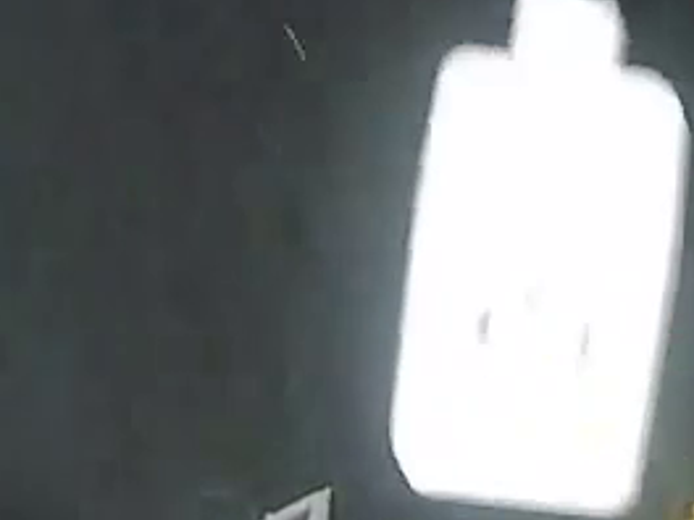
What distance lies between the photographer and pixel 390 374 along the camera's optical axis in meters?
0.161

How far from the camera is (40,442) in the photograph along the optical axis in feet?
0.545

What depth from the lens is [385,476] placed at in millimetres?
165

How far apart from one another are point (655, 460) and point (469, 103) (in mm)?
57

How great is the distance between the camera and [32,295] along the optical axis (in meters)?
0.161

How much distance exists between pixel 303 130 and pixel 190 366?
3.5 centimetres

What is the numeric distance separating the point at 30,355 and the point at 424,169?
58 millimetres

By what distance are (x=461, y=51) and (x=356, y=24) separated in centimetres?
1.3

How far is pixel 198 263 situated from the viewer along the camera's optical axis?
15.9cm

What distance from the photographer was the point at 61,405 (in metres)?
0.165

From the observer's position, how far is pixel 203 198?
156mm

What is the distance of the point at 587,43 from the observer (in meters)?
0.146

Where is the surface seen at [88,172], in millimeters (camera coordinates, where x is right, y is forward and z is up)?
(-32, 157, 11)

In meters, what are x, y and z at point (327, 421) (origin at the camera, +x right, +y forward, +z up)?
(-0.003, 0.163, -0.022)

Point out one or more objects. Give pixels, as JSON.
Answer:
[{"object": "white outlet socket", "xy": [540, 284]}]
